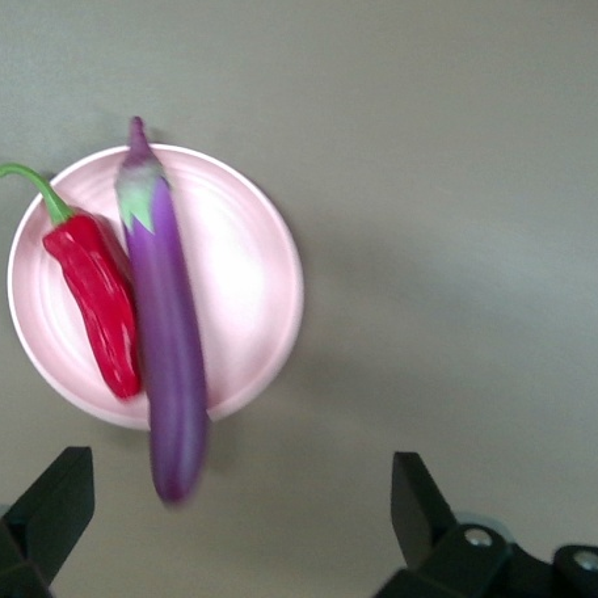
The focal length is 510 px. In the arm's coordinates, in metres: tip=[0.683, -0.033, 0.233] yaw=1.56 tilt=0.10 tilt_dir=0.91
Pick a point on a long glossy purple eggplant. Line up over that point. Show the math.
Long glossy purple eggplant: at (168, 323)
Spot straight below the gripper: (238, 328)
Gap right in the picture: about -0.045 m
Gap up in the picture: about 0.016 m
Picture right, in the arm's axes = (cos(yaw), sin(yaw)) = (cos(1.56), sin(1.56)) = (0.011, 1.000)
Picture up, in the arm's axes = (-sin(yaw), cos(yaw)) = (-1.000, 0.011)
Move = gap right * picture right + gap up * picture up = -0.045 * (0.011, 1.000) + 0.016 * (-1.000, 0.011) = (-0.016, -0.045) m
Goal = tip + move = (0.683, -0.033) + (-0.016, -0.045) = (0.667, -0.078) m
Length of the move = sqrt((-0.016)^2 + (-0.045)^2) = 0.048 m
Lined up before the move (within 0.02 m)? 0.048 >= 0.02, so no
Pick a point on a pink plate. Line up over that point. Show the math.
Pink plate: at (243, 264)
Spot straight below the gripper: (238, 328)
Gap right in the picture: about 0.005 m
Gap up in the picture: about 0.048 m
Picture right, in the arm's axes = (cos(yaw), sin(yaw)) = (cos(1.56), sin(1.56)) = (0.011, 1.000)
Picture up, in the arm's axes = (-sin(yaw), cos(yaw)) = (-1.000, 0.011)
Move = gap right * picture right + gap up * picture up = 0.005 * (0.011, 1.000) + 0.048 * (-1.000, 0.011) = (-0.048, 0.006) m
Goal = tip + move = (0.683, -0.033) + (-0.048, 0.006) = (0.635, -0.027) m
Length of the move = sqrt((-0.048)^2 + 0.006^2) = 0.048 m
Lined up before the move (within 0.02 m)? 0.048 >= 0.02, so no
